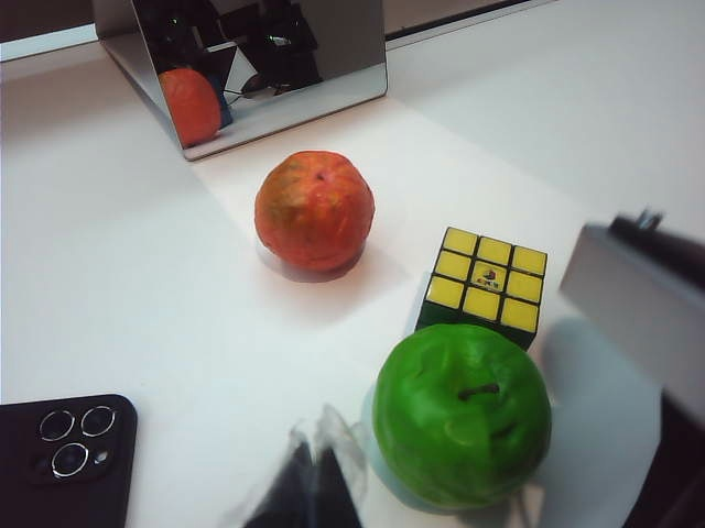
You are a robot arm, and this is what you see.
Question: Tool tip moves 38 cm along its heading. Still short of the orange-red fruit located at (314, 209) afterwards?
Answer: No

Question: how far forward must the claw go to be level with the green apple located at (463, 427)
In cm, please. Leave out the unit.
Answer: 7.8

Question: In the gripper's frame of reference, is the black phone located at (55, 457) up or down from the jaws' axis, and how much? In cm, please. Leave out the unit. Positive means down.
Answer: 11.5

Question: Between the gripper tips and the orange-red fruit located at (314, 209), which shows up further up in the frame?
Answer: The orange-red fruit located at (314, 209)

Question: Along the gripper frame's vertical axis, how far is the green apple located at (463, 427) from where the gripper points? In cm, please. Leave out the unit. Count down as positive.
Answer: 7.3

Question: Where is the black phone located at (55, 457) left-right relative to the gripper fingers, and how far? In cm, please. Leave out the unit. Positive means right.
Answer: -13.7

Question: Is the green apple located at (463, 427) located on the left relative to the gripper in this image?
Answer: No

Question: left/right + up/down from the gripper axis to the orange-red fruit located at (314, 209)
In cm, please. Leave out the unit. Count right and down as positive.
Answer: [-1.9, 3.0]

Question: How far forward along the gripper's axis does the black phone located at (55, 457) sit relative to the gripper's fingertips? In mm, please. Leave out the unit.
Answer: 98

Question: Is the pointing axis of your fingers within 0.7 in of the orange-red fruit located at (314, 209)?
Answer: No

